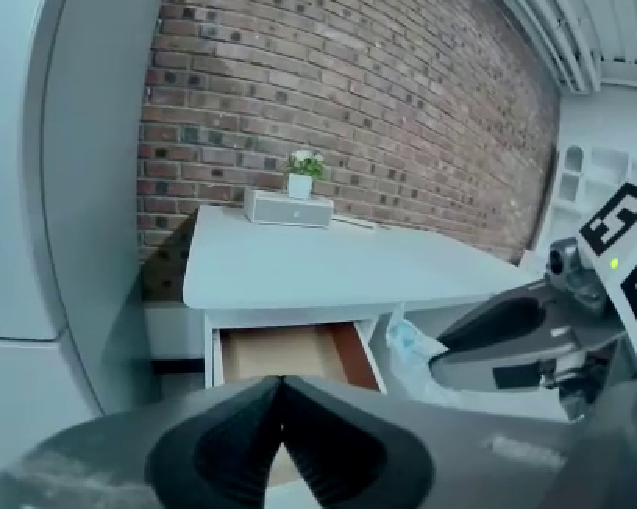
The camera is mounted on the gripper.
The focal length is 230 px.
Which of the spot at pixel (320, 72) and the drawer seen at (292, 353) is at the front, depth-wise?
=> drawer seen at (292, 353)
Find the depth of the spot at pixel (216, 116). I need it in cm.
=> 63.3
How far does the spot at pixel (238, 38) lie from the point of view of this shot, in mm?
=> 564
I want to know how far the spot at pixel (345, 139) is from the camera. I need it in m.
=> 0.864
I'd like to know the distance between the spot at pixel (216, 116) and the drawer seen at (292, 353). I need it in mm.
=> 726
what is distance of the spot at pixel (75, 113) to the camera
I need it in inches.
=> 6.7
